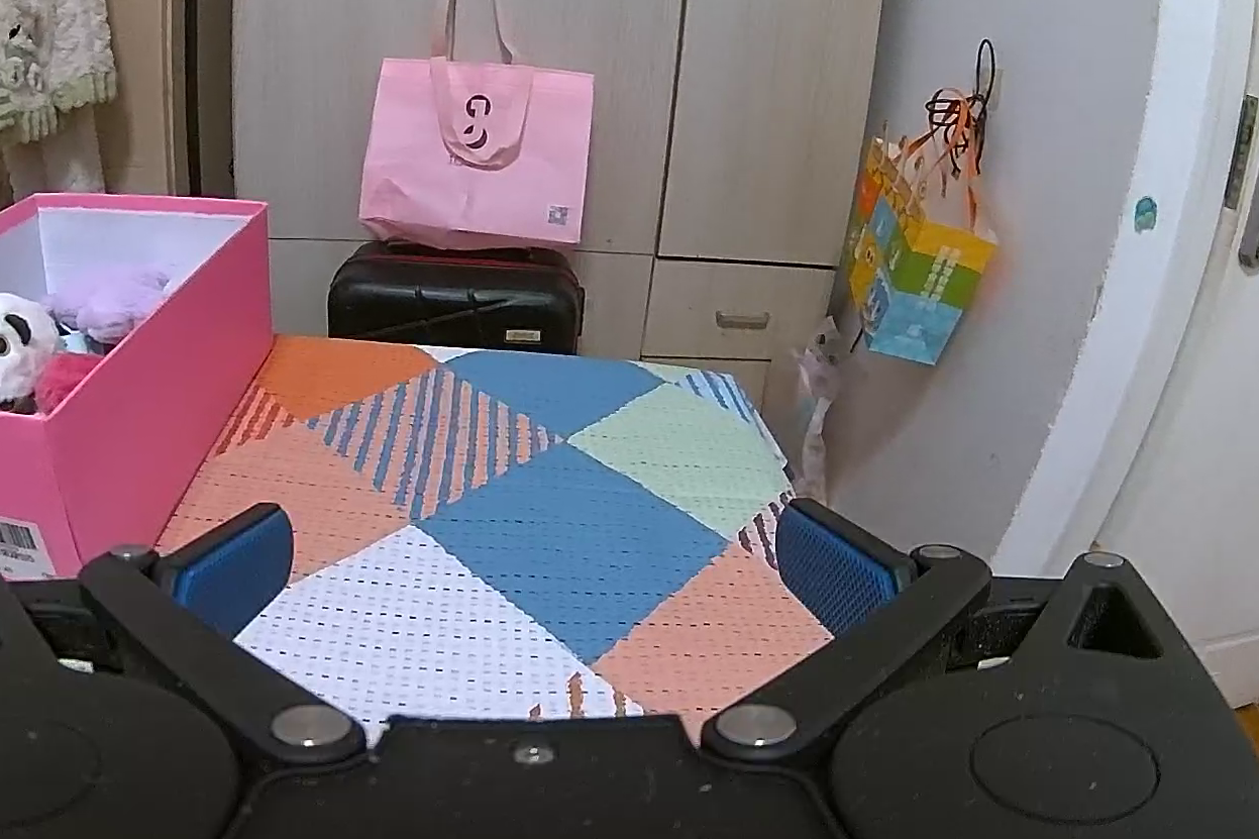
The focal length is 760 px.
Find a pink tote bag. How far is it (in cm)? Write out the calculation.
Position in the image: (479, 150)
Edge pixels: (377, 95), (591, 119)
Apparent size = sqrt((591 - 377)^2 + (119 - 95)^2) = 215 px
Actual size: about 31.2 cm
Depth = focal length * actual size / apparent size = 760 * 31.2 / 215 = 110.3 cm
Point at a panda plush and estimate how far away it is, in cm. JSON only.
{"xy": [1, 342], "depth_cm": 32.5}
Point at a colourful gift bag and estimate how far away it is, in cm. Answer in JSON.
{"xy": [922, 242], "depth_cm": 80.4}
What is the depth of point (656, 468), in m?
0.442
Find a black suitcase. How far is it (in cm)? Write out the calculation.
Position in the image: (389, 292)
Edge pixels: (331, 288), (583, 303)
Apparent size = sqrt((583 - 331)^2 + (303 - 288)^2) = 252 px
Actual size: about 35.4 cm
Depth = focal length * actual size / apparent size = 760 * 35.4 / 252 = 106.8 cm
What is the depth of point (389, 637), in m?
0.306
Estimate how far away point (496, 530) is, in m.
0.378
